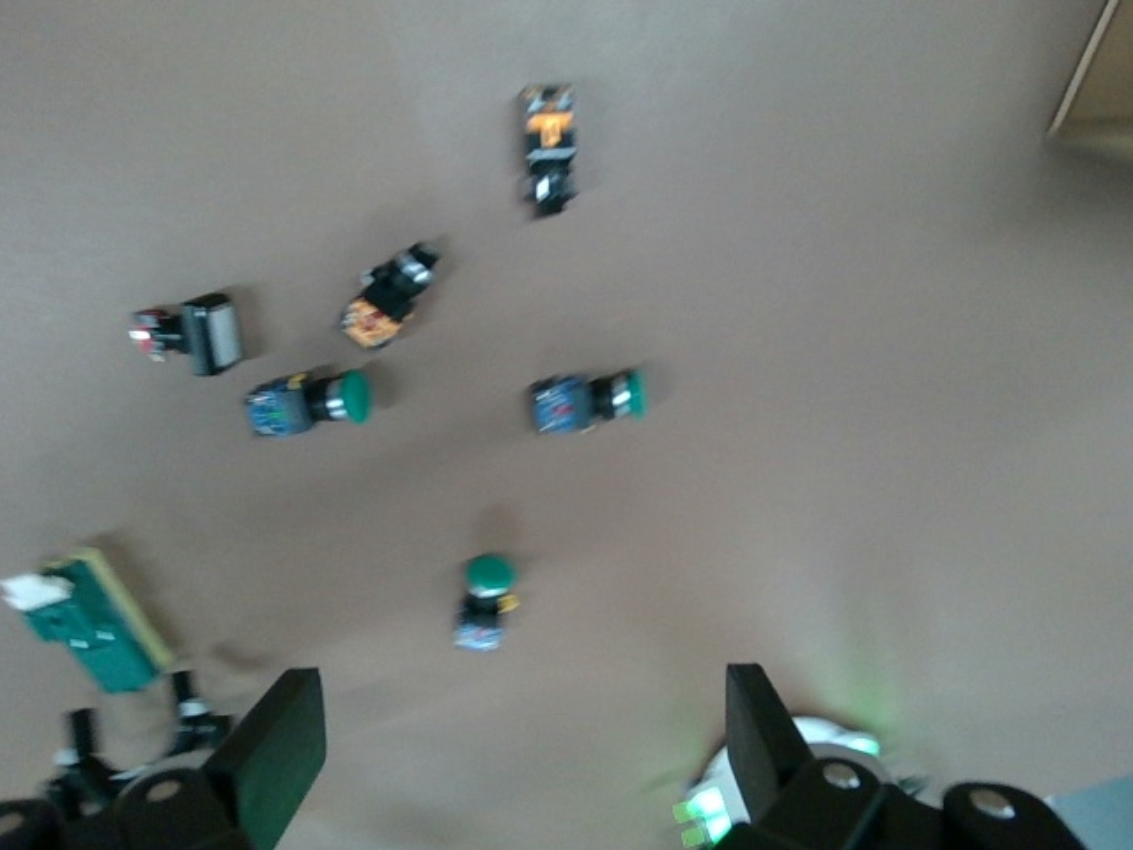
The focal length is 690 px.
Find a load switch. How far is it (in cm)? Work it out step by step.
Position in the image: (94, 624)
Opposite edges: (46, 567), (132, 691)
Size in the image = sqrt((132 - 46)**2 + (691 - 567)**2) = 151 px
Real size ~ 12.1 cm
Distance from the camera = focal length * real size / size in the image = 690 * 12.1 / 151 = 55.3 cm
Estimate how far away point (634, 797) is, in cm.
70.3
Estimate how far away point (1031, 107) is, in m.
0.463
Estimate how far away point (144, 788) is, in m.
0.102
